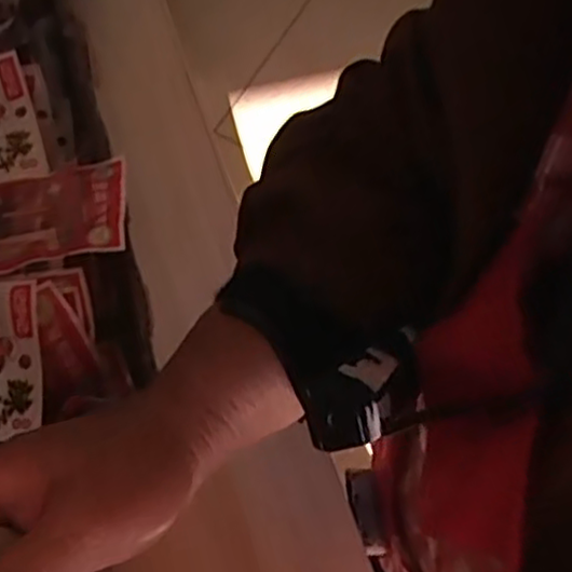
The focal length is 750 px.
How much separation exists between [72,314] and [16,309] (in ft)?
0.119

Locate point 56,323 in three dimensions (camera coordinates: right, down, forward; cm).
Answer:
(-12.5, 2.0, 40.0)

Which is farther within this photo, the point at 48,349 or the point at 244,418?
the point at 48,349

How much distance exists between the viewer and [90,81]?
0.490 m

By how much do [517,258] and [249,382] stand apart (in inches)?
4.61

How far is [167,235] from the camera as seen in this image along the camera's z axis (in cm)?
53.6

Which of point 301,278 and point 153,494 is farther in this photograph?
point 301,278

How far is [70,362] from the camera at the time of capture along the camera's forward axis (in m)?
0.408

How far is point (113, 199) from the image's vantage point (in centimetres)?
42.9

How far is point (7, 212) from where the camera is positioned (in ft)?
1.422

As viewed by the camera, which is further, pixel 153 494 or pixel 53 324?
pixel 53 324

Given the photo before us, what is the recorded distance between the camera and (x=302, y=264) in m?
0.343

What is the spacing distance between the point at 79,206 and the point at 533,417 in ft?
0.921

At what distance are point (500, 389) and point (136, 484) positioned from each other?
0.424ft

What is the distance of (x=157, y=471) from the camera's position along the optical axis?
0.889 feet

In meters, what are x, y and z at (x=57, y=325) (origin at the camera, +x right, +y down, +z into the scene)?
(-0.125, 0.021, 0.400)

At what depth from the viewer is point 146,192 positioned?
514mm

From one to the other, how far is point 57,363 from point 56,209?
0.300 feet

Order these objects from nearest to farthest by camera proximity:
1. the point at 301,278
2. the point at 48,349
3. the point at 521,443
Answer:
the point at 521,443, the point at 301,278, the point at 48,349

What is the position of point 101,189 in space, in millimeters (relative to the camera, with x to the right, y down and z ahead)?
(-108, -57, 436)

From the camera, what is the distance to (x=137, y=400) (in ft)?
0.991

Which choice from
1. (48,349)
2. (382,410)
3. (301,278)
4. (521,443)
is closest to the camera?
(521,443)

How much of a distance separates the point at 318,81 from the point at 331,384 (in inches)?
57.56
